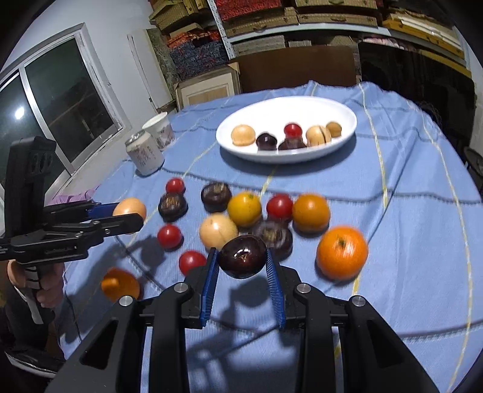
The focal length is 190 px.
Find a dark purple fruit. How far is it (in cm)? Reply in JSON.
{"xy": [243, 257], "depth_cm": 10.6}
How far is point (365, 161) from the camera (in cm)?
22.5
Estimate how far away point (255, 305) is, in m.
0.148
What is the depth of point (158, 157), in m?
0.369
